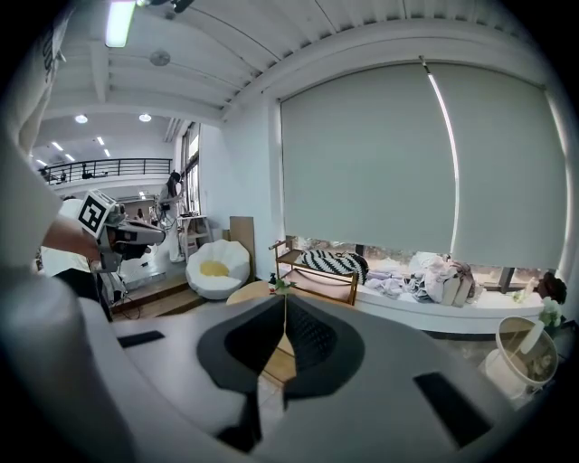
With the point at <248, 125> set to zero depth, the point at <177, 150> sits at 10 feet.
Of the point at <298, 178> and the point at <339, 254>, the one farther from the camera is the point at <298, 178>.
Measured in 3D, the distance from the point at <371, 209> to the point at <321, 124> is 3 feet.
